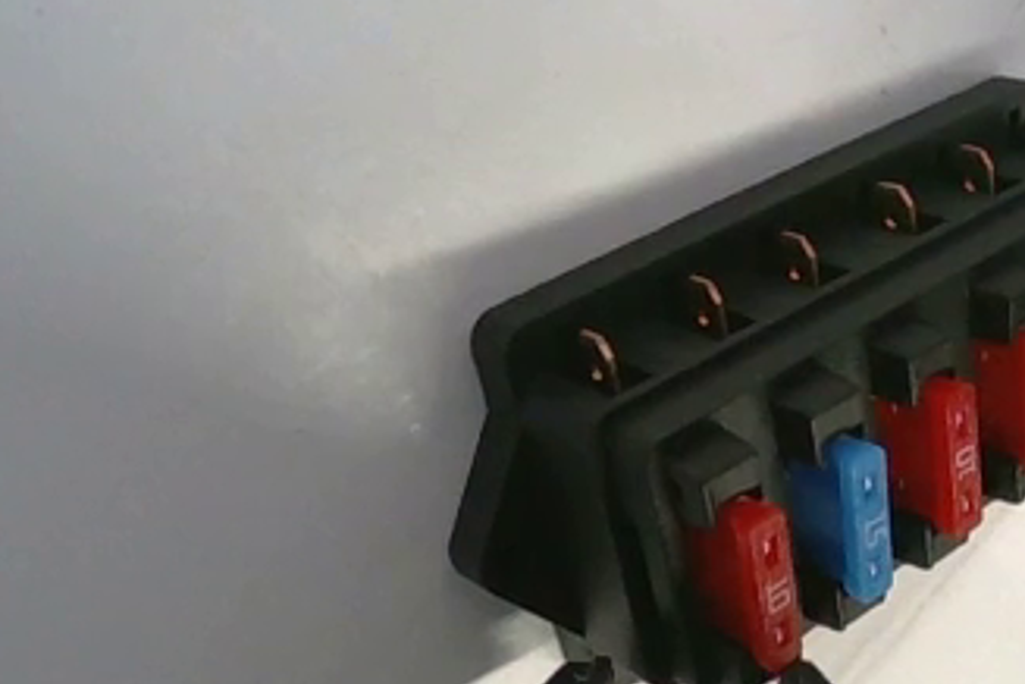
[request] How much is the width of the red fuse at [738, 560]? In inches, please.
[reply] 0.4
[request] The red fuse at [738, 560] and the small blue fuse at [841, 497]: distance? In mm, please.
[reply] 14
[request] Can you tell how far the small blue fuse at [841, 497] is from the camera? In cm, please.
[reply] 13.0
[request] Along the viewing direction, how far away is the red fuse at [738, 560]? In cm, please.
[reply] 12.4
